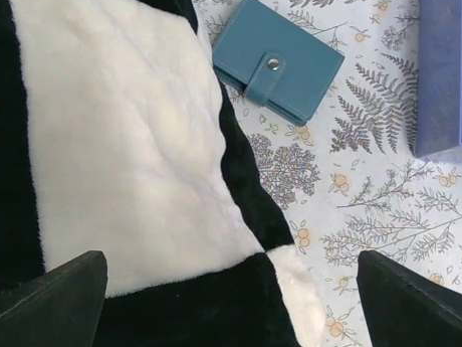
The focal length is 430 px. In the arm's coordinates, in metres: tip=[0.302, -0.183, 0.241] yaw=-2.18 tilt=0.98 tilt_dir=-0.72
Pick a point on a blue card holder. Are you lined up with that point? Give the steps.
Blue card holder: at (274, 61)
Spot straight below the gripper: (209, 249)
Error right in the image ~ 0.066 m
Error up in the image ~ 0.157 m
Image right, in the arm's axes = (cos(yaw), sin(yaw)) = (cos(-2.18), sin(-2.18)) = (-0.572, -0.820)
Image up, in the arm's axes = (-sin(yaw), cos(yaw)) = (0.820, -0.572)
Move = error right * image right + error up * image up = 0.066 * (-0.572, -0.820) + 0.157 * (0.820, -0.572) = (0.091, -0.144) m
Target = tip + move = (0.302, -0.183) + (0.091, -0.144) = (0.393, -0.327) m
Length of the move = sqrt(0.091**2 + (-0.144)**2) = 0.170 m
Lined up (within 0.02 m)? 0.170 >= 0.02, so no
